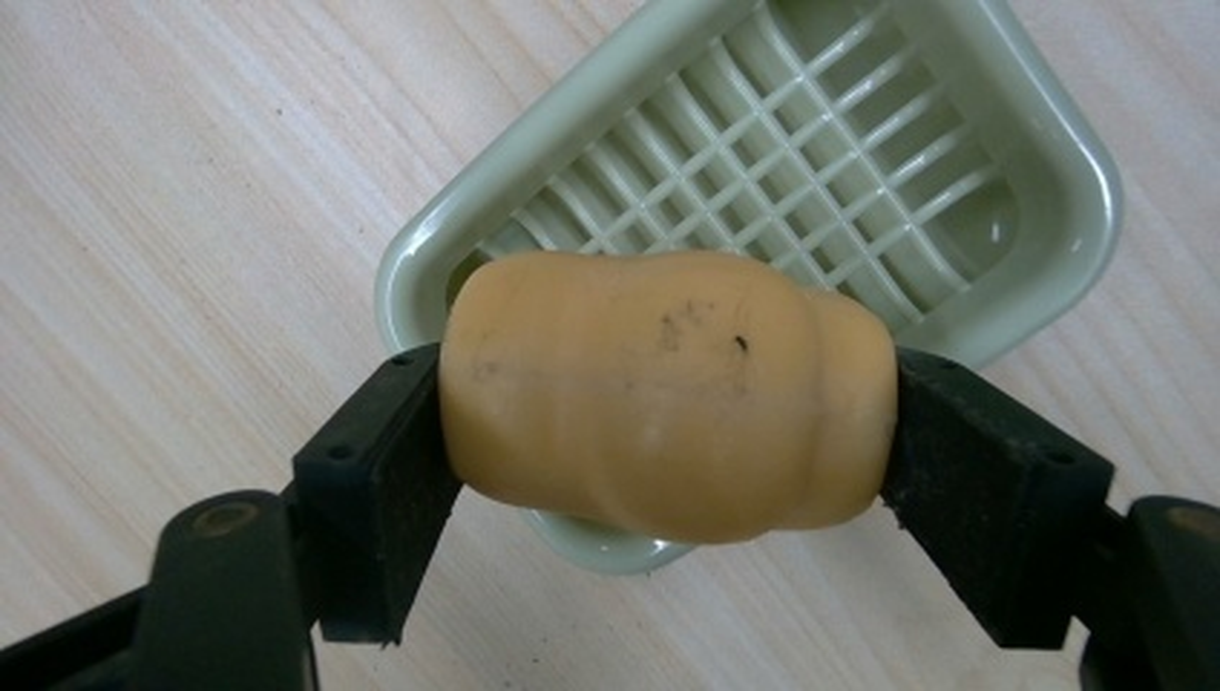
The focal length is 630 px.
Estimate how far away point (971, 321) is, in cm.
11.3
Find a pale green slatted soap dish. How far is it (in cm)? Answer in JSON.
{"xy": [850, 139], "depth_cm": 12.1}
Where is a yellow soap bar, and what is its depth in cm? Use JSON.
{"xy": [735, 441], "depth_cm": 7.0}
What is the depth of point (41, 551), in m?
0.189
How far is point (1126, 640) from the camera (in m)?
0.061
